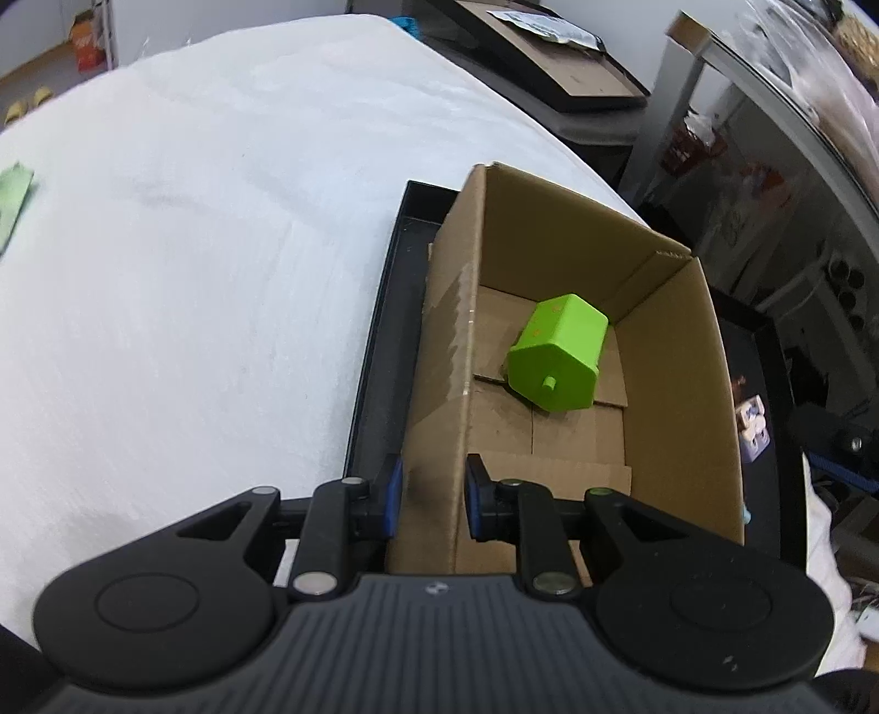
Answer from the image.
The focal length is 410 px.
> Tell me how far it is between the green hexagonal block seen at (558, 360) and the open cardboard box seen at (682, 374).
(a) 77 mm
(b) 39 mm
a
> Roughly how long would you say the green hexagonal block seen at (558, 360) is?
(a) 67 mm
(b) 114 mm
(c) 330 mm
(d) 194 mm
a
